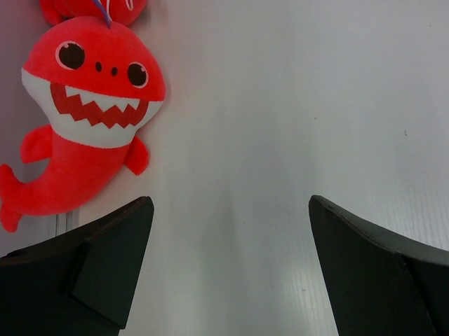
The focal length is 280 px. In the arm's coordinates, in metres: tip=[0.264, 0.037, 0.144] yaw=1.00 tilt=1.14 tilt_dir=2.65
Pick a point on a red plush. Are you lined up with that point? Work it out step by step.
Red plush: at (94, 78)
Going straight down, the gripper lands at: (253, 220)
Error right in the image ≈ -0.124 m
Error up in the image ≈ 0.113 m
Image right, in the arm's axes = (cos(yaw), sin(yaw)) = (cos(1.00), sin(1.00)) = (0.540, 0.841)
Image up, in the arm's axes = (-sin(yaw), cos(yaw)) = (-0.841, 0.540)
Move = error right × image right + error up × image up = -0.124 × (0.540, 0.841) + 0.113 × (-0.841, 0.540) = (-0.162, -0.043) m
Target = tip + move = (0.264, 0.037) + (-0.162, -0.043) = (0.102, -0.006) m
Distance to move = √((-0.162)² + (-0.043)²) = 0.168 m
Lined up (within 0.02 m)? 0.168 ≥ 0.02, so no
